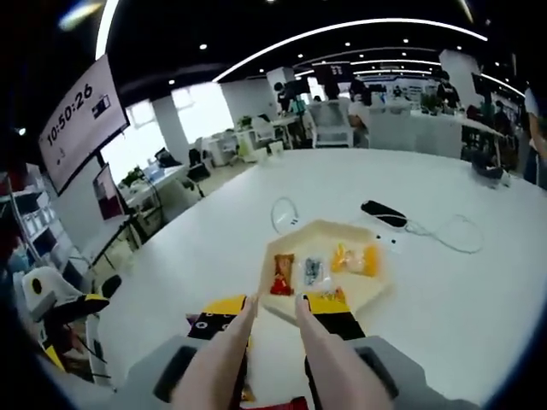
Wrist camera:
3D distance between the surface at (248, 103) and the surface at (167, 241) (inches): 238.8
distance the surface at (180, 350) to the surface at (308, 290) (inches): 9.5
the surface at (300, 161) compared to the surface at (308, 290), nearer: surface at (308, 290)
